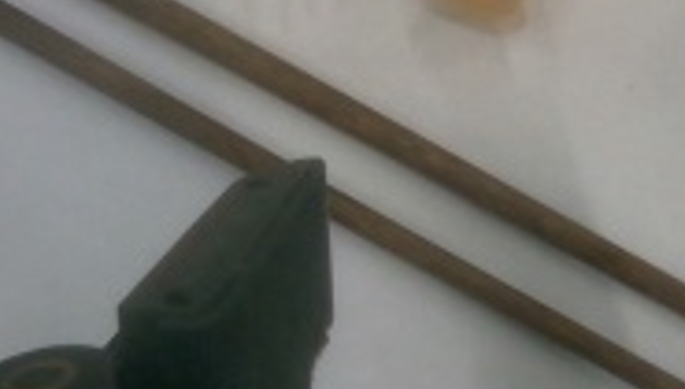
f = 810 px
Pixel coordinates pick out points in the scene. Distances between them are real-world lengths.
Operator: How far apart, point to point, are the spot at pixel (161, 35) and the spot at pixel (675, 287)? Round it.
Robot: Around 11 cm
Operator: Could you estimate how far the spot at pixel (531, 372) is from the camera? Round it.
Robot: Around 15 cm
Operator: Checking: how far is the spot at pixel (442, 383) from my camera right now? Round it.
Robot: Around 15 cm
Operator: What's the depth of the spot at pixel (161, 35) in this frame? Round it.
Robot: Around 16 cm
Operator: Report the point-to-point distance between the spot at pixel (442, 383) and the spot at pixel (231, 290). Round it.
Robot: Around 8 cm
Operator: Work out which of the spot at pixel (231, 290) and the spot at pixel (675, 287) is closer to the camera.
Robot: The spot at pixel (231, 290)
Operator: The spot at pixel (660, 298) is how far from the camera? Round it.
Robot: Around 15 cm
